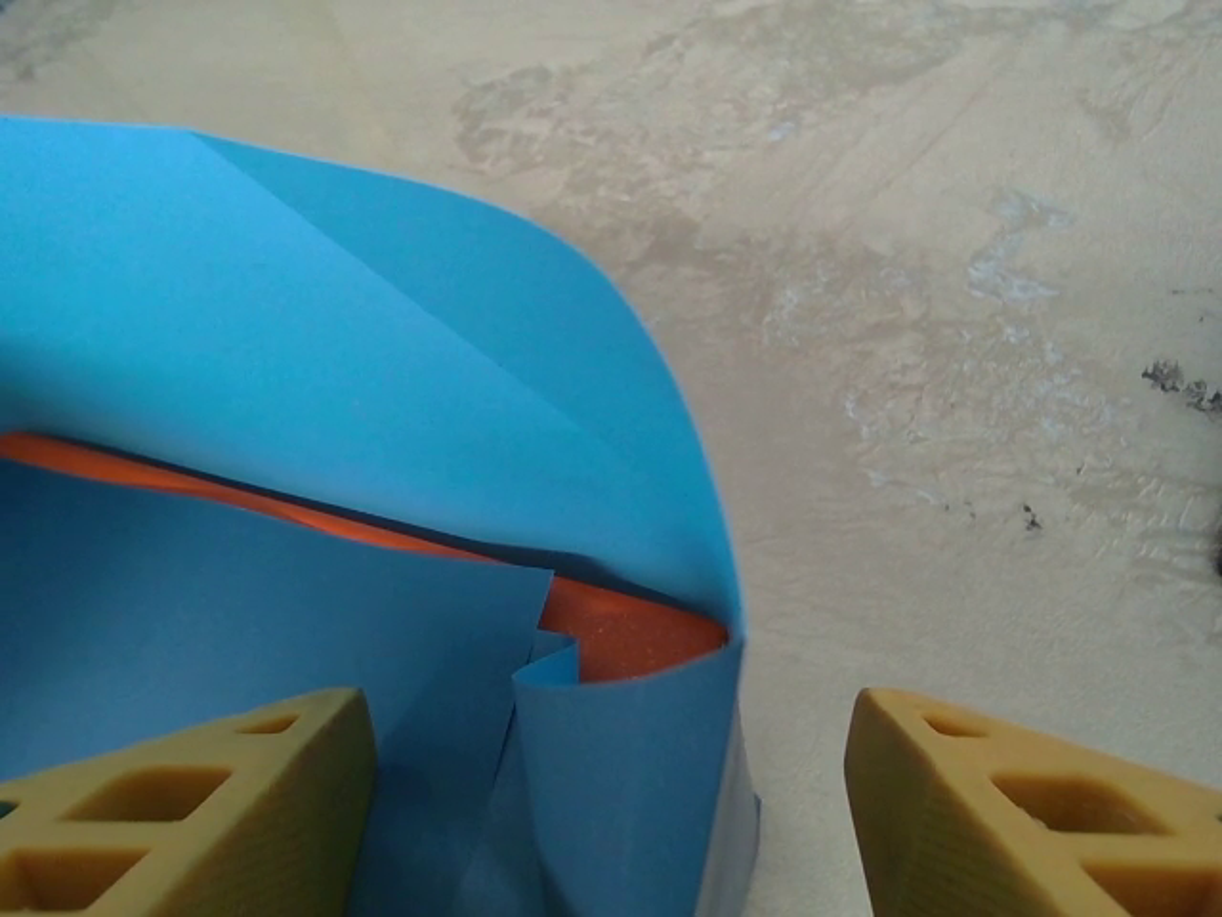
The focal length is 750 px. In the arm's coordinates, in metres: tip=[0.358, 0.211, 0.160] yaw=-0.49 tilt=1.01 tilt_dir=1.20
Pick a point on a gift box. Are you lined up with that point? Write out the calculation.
Gift box: pixel (340, 430)
Where the gripper would land if lowered vertically: (711, 822)
Offset right in the picture ≈ -0.030 m
Offset up in the picture ≈ 0.031 m
Picture right, in the arm's axes = (cos(yaw), sin(yaw)) = (cos(-0.49), sin(-0.49)) = (0.882, -0.471)
Picture up, in the arm's axes = (-sin(yaw), cos(yaw)) = (0.471, 0.882)
Move = offset right * picture right + offset up * picture up = -0.030 * (0.882, -0.471) + 0.031 * (0.471, 0.882) = (-0.012, 0.041) m
Goal = tip + move = (0.358, 0.211) + (-0.012, 0.041) = (0.346, 0.252) m
Distance to move = sqrt((-0.012)^2 + 0.041^2) = 0.043 m
Lined up (within 0.02 m)? 0.043 >= 0.02, so no
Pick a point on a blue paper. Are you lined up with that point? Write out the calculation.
Blue paper: pixel (337, 335)
Where the gripper would land if lowered vertically: (711, 822)
Offset right in the picture ≈ -0.022 m
Offset up in the picture ≈ 0.033 m
Picture right, in the arm's axes = (cos(yaw), sin(yaw)) = (cos(-0.49), sin(-0.49)) = (0.882, -0.471)
Picture up, in the arm's axes = (-sin(yaw), cos(yaw)) = (0.471, 0.882)
Move = offset right * picture right + offset up * picture up = -0.022 * (0.882, -0.471) + 0.033 * (0.471, 0.882) = (-0.004, 0.039) m
Goal = tip + move = (0.358, 0.211) + (-0.004, 0.039) = (0.354, 0.250) m
Distance to move = sqrt((-0.004)^2 + 0.039^2) = 0.039 m
Lined up (within 0.02 m)? 0.039 >= 0.02, so no
